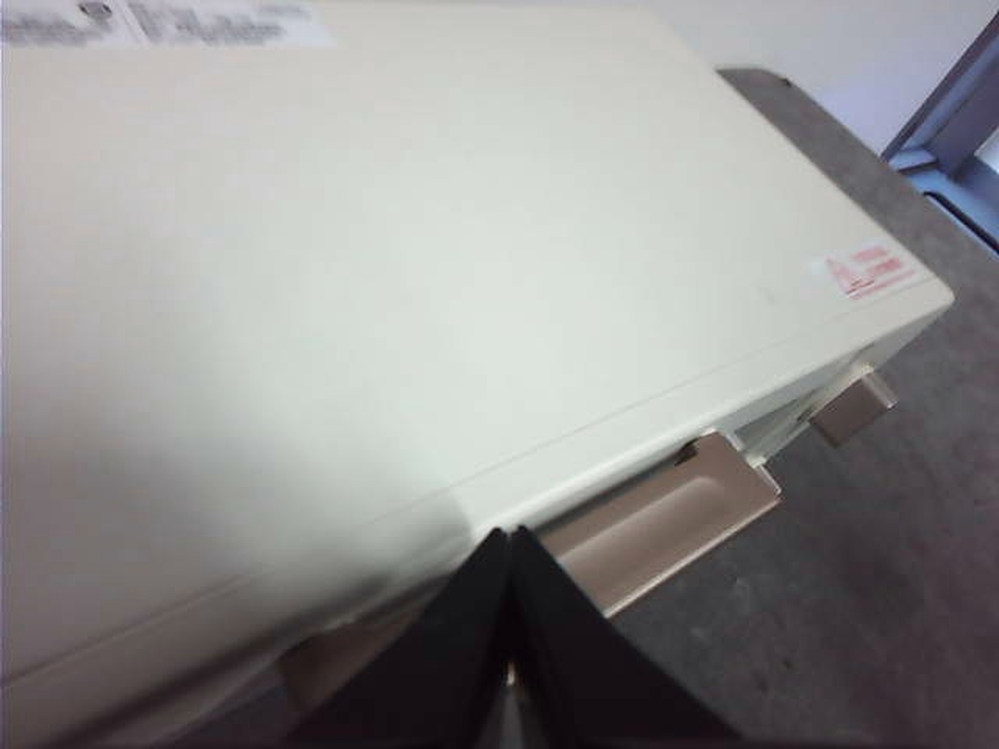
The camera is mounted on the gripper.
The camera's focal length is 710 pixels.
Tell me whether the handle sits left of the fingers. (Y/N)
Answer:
N
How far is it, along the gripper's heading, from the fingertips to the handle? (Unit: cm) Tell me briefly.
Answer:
5.6 centimeters from the fingertips.
